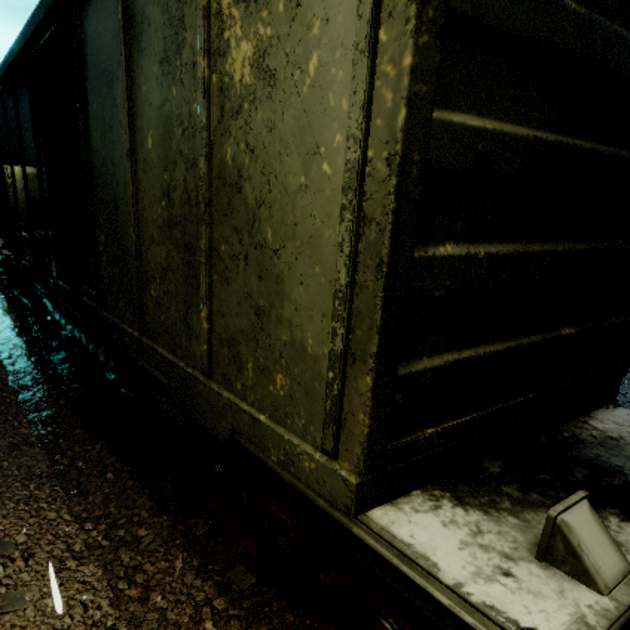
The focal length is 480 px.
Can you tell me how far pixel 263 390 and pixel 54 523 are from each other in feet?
9.76

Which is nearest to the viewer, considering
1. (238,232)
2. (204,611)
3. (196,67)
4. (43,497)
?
(238,232)

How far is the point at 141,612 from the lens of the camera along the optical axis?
3251 mm

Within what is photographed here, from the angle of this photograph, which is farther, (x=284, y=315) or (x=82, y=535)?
(x=82, y=535)

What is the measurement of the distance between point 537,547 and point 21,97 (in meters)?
8.83

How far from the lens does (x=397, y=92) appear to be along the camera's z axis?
6.19 ft

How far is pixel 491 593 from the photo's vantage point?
6.10 feet

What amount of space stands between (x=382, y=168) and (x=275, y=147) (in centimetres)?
76

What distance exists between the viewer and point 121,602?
3.34 metres

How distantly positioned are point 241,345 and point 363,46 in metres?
1.68

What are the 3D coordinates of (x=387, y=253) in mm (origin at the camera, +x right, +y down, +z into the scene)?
(276, -233, 1976)

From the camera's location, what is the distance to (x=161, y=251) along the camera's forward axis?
12.5ft

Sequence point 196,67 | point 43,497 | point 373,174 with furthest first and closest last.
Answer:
point 43,497, point 196,67, point 373,174

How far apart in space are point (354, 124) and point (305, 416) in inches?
55.1

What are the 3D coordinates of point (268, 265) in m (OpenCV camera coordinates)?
(-0.27, -0.26, 2.65)

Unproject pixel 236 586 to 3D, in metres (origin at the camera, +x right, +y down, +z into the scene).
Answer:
(-0.62, 2.17, 3.52)

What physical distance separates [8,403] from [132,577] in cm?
443

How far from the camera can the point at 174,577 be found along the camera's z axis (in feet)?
11.7

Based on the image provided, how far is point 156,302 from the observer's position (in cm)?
399

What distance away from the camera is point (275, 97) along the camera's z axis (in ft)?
8.12

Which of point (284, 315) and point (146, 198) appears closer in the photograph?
point (284, 315)

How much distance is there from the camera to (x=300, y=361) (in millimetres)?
2498

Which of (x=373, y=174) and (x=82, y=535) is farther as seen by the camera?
(x=82, y=535)
